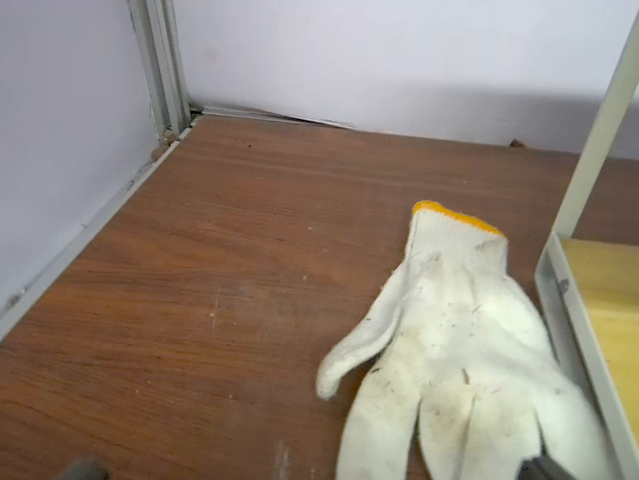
**Question:** Distance of the white glove at (444, 375) from the lens? Round it.
**Answer:** 21 cm

**Question:** Distance of point (589, 334) from the lens? Round it.
**Answer:** 22 cm

**Question:** Distance of point (570, 402) from the lens? Round it.
**Answer:** 21 cm

**Question:** Distance of point (163, 350) from the lens? Round it.
**Answer:** 24 cm

**Question:** Distance of point (146, 127) from the lens? Round it.
**Answer:** 47 cm

**Question:** Distance of point (156, 89) from the lens? Round it.
**Answer:** 46 cm

